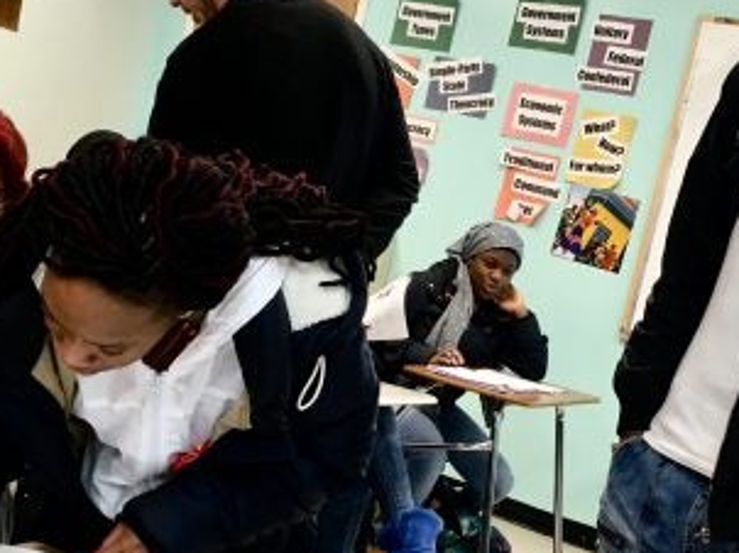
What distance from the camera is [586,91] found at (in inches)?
175

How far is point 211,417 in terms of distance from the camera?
3.68 feet

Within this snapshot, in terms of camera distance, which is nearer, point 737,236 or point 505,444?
point 737,236

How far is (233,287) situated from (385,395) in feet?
5.84

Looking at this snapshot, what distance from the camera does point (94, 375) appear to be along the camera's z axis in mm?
1060

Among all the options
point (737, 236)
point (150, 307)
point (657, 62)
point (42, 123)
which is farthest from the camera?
point (42, 123)

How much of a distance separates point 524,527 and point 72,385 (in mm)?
3610

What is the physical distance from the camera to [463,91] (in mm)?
4717

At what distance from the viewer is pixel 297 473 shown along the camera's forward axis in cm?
111

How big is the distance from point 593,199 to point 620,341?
0.60 metres

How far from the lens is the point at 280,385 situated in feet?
3.54

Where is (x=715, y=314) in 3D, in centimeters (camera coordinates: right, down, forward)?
(40, 4, 121)

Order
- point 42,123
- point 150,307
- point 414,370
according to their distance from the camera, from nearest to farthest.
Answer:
point 150,307
point 414,370
point 42,123

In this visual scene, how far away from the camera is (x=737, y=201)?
1.26 meters

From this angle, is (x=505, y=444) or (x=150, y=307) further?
(x=505, y=444)

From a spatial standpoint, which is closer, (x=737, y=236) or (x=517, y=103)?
(x=737, y=236)

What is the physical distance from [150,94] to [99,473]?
470 cm

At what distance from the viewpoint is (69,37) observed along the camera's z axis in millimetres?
5129

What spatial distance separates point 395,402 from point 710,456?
5.41ft

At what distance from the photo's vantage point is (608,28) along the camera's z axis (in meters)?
4.41

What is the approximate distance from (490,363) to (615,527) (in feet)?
8.64

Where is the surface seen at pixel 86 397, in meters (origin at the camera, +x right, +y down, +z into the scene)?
(-0.29, 0.12, 1.07)

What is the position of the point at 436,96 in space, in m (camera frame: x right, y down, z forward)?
(0.30, -0.81, 4.79)
